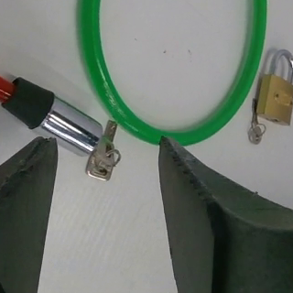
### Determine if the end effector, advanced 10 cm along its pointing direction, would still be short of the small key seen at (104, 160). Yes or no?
no

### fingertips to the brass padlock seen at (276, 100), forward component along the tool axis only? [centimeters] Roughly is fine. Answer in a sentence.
The gripper's remaining advance to be level with the brass padlock seen at (276, 100) is 14 cm.

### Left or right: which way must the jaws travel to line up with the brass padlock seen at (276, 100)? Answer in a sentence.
From the hand's current position, the brass padlock seen at (276, 100) is to the right.

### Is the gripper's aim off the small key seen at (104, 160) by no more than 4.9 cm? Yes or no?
no

